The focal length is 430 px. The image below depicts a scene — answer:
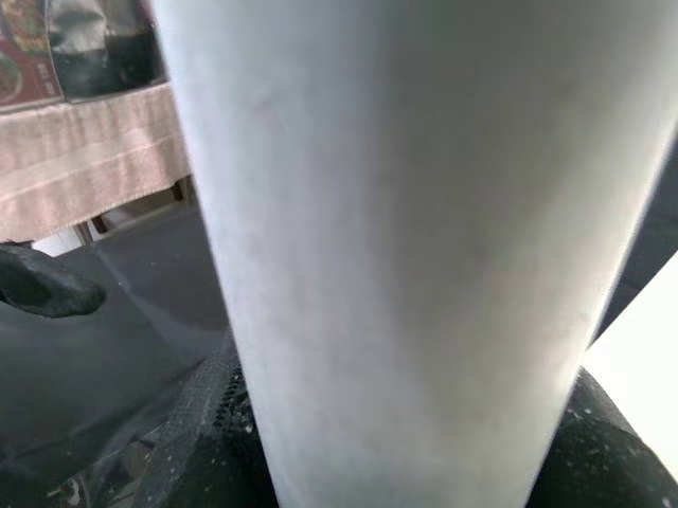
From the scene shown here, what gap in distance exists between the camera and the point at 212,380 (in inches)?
2.63

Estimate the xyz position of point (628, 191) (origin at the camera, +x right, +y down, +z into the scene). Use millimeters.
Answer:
(34, -7, 49)

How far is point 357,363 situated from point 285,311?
0.039 ft

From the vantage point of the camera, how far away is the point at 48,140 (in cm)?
60.1

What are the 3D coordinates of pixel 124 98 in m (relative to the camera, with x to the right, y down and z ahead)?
(-0.335, -0.235, 0.665)

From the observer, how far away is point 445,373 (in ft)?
0.184

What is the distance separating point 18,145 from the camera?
0.576 metres

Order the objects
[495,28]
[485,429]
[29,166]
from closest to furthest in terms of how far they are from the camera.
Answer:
1. [495,28]
2. [485,429]
3. [29,166]

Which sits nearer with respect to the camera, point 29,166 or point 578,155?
point 578,155

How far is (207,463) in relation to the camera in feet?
0.191

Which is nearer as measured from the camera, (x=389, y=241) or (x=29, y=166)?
(x=389, y=241)

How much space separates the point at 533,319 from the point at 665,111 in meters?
0.027

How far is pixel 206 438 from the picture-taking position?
60 millimetres

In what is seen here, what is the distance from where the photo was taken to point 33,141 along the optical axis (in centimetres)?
58.8

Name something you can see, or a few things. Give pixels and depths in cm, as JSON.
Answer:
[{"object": "leg", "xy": [404, 213], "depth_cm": 4.7}]

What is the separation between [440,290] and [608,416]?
0.038 meters

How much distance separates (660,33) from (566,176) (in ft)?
0.049

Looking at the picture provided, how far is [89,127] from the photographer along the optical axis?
0.638 meters
